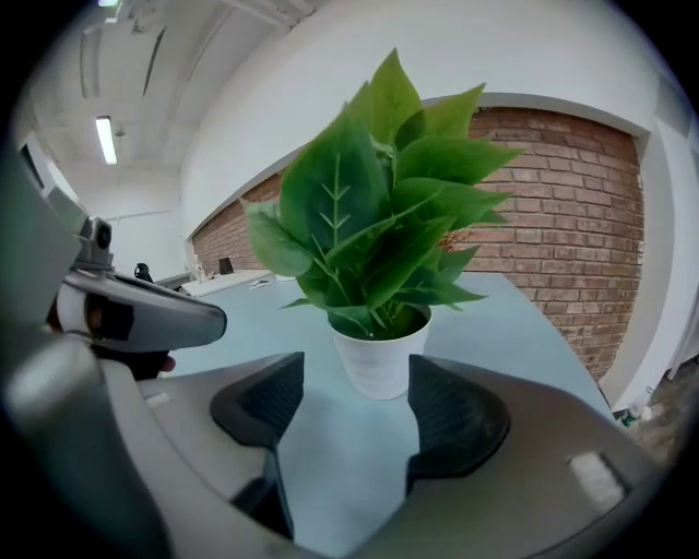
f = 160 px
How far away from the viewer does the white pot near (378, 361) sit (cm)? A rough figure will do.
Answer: 13
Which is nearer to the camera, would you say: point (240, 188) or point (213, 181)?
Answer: point (240, 188)
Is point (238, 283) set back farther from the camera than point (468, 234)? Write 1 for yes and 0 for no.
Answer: 1
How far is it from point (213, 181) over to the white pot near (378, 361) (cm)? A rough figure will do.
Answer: 208
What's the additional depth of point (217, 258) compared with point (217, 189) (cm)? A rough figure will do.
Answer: 60
